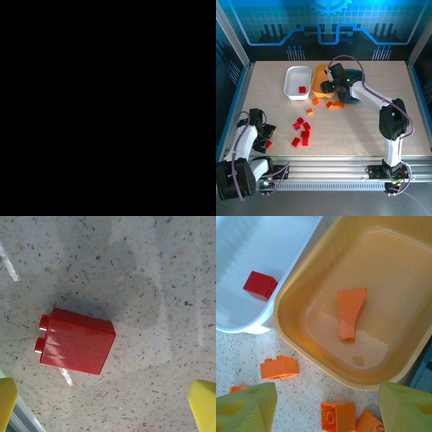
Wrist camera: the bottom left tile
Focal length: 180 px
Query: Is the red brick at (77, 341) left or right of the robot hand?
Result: left
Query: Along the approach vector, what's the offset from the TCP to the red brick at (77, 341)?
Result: approx. 16 millimetres
